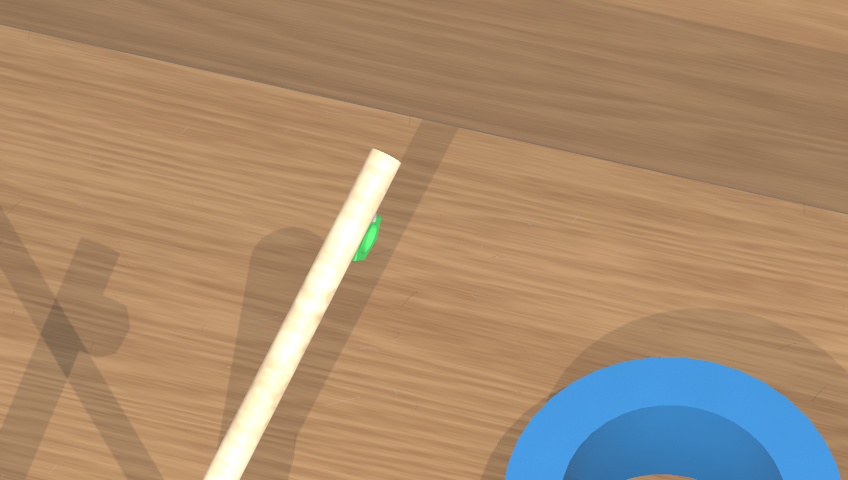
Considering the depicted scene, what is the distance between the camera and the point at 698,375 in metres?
1.122

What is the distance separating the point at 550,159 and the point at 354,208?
38.4cm

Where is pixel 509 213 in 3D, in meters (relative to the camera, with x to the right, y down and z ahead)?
(0.032, -0.010, 1.216)

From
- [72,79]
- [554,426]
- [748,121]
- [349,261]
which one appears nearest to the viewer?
[349,261]

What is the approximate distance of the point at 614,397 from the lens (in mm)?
1117

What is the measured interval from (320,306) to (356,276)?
1.151 ft

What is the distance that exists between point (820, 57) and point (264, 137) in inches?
13.51

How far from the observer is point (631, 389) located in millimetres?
1119

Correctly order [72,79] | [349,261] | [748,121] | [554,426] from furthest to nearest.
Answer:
[748,121], [72,79], [554,426], [349,261]

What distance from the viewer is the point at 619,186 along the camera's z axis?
122.3cm

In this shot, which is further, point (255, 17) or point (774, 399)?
point (255, 17)

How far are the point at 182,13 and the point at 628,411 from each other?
1.755ft

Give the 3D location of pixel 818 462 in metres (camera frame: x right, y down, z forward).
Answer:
(0.133, 0.075, 1.103)

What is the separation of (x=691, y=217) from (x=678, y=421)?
11.6 centimetres

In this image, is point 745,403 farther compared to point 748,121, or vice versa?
point 748,121

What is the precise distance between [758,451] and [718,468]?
32 millimetres

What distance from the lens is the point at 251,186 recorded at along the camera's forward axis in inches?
48.17

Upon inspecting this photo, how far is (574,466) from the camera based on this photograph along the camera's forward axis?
111.4 centimetres

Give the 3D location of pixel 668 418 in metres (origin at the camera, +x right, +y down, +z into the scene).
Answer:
(0.084, 0.061, 1.123)

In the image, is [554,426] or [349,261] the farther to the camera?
[554,426]

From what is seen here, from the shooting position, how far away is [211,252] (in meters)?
1.208

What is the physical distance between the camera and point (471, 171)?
122.7 cm

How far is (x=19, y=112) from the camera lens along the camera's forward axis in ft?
4.077
